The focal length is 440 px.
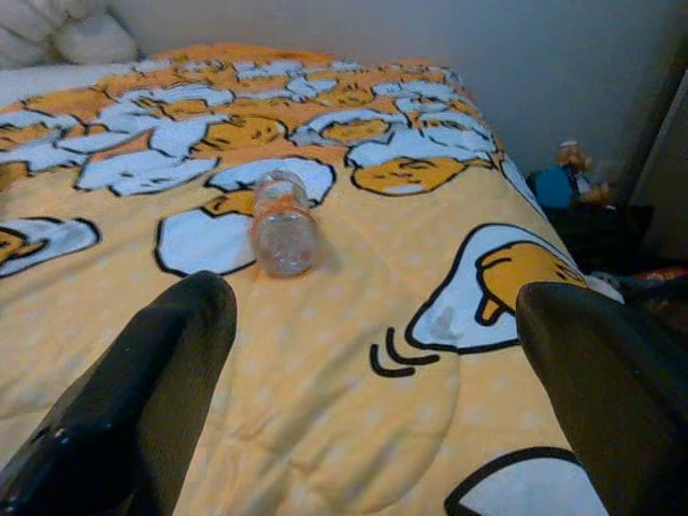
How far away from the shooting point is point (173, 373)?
0.221 feet

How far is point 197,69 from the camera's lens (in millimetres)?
1114

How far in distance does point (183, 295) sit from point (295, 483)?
18.2 cm

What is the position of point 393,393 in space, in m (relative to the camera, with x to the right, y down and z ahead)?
(0.030, 0.083, 0.262)

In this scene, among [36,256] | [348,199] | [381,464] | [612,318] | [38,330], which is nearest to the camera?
[612,318]

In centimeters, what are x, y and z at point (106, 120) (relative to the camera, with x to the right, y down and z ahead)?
(-39.9, -22.6, 73.5)

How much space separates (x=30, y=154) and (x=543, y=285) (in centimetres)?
70.8

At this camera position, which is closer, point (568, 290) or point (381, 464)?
point (568, 290)

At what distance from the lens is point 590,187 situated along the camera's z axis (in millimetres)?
1165

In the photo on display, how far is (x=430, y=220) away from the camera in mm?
414

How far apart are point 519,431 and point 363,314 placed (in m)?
0.12

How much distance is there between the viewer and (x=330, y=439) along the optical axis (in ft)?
0.80

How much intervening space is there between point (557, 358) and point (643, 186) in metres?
1.40

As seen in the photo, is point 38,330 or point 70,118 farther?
point 70,118

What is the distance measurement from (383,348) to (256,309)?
0.10 meters

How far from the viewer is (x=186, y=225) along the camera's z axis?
415 mm

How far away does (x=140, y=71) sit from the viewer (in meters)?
1.11

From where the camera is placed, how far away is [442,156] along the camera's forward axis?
552mm

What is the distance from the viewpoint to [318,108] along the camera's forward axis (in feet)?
2.56

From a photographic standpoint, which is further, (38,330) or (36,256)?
(36,256)

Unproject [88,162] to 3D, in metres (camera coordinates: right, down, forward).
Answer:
(-0.333, -0.120, 0.570)

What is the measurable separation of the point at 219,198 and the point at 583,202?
1.04m

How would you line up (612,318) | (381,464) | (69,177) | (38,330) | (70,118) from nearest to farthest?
(612,318), (381,464), (38,330), (69,177), (70,118)
